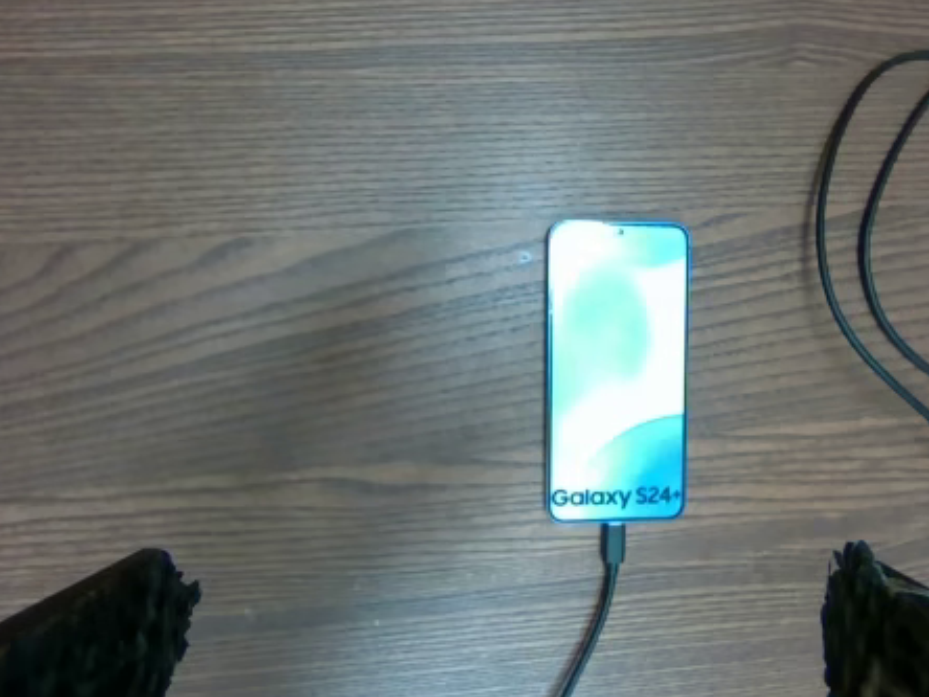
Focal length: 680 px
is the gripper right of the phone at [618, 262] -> No.
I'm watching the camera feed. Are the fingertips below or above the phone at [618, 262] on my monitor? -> Below.
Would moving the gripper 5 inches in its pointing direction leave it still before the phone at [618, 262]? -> Yes.
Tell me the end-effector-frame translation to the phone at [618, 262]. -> Right 2.1 inches, then down 1.7 inches, then forward 10.6 inches.
